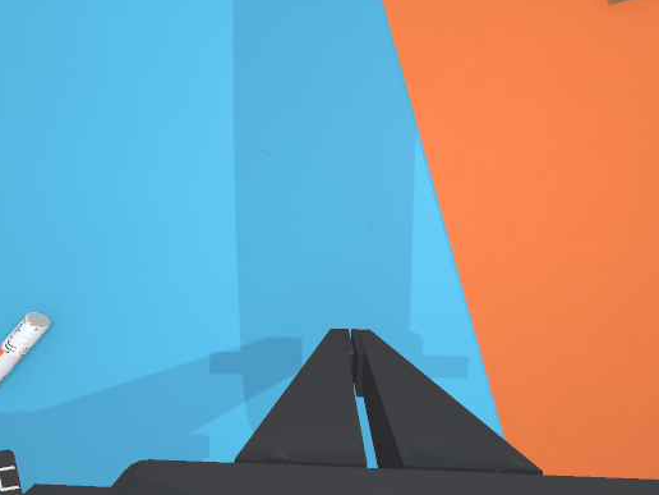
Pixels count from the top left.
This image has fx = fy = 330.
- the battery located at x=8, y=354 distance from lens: 14.5 cm
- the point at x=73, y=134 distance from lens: 15.1 cm
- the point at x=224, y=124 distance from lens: 15.3 cm
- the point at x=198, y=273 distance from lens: 15.7 cm
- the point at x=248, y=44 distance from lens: 15.1 cm
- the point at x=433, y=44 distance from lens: 92.2 cm
